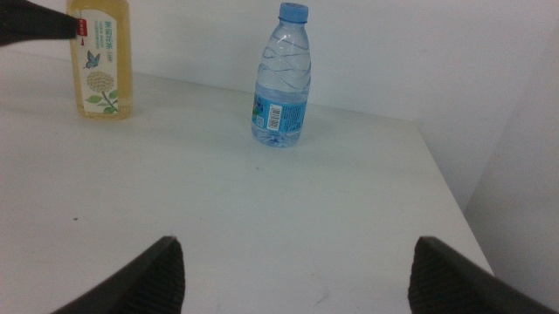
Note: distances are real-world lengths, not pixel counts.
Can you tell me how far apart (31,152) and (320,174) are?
30.5 cm

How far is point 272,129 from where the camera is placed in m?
0.480

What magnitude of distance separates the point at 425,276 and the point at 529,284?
1.755ft

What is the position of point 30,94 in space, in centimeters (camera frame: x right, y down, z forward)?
(-31.6, -7.9, 50.3)

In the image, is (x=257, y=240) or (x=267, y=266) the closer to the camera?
(x=267, y=266)

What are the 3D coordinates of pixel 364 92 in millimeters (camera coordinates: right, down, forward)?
(136, -104, 632)

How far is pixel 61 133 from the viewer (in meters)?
0.442

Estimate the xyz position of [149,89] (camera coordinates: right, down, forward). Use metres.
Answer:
(-0.191, -0.100, 0.585)

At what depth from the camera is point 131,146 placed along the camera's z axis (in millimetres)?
446

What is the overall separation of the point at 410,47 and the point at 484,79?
0.425 ft

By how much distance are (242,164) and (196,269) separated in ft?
0.550

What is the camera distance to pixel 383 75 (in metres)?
0.617

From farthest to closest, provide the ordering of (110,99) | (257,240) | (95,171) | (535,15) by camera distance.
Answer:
(535,15) → (110,99) → (95,171) → (257,240)

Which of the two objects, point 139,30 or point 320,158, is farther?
point 139,30

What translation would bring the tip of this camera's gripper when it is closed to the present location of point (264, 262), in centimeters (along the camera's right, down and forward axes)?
(-1.9, 5.5, 20.6)

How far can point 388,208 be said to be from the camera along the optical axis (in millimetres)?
424

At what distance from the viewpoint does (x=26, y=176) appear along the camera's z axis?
1.216 ft

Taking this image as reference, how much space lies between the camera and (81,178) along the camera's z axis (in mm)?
382

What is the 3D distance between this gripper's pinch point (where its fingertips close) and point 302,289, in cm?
20.0

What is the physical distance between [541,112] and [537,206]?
134 millimetres

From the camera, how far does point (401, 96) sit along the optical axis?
2.077ft

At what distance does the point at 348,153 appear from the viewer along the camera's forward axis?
1.702 feet

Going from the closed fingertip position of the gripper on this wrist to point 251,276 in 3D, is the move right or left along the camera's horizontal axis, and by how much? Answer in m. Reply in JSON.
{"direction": "left", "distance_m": 0.029}

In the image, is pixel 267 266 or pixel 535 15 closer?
pixel 267 266

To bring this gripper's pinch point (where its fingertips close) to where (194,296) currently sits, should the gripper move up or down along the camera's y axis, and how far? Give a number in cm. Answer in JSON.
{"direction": "down", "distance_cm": 6.9}

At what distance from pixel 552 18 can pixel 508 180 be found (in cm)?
24.3

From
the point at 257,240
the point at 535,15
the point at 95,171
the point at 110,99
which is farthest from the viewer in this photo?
the point at 535,15
